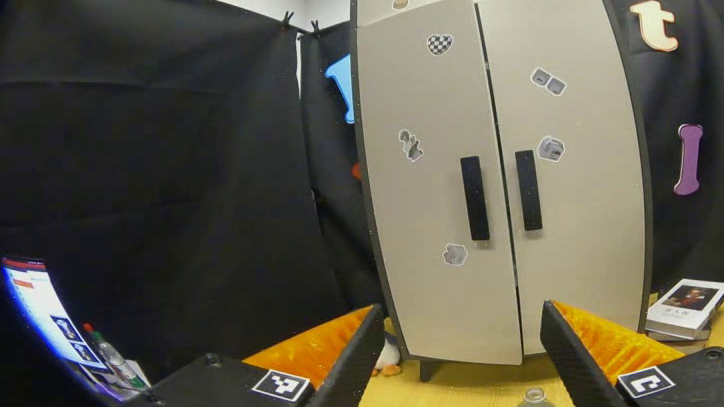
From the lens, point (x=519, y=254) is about 18.6 inches away.
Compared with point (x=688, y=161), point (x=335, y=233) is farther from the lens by 29.7 inches.
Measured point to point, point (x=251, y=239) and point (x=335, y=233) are 16.2 inches apart.
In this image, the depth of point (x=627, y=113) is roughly 14.2 inches.
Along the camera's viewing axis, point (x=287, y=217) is 47.5 inches out.
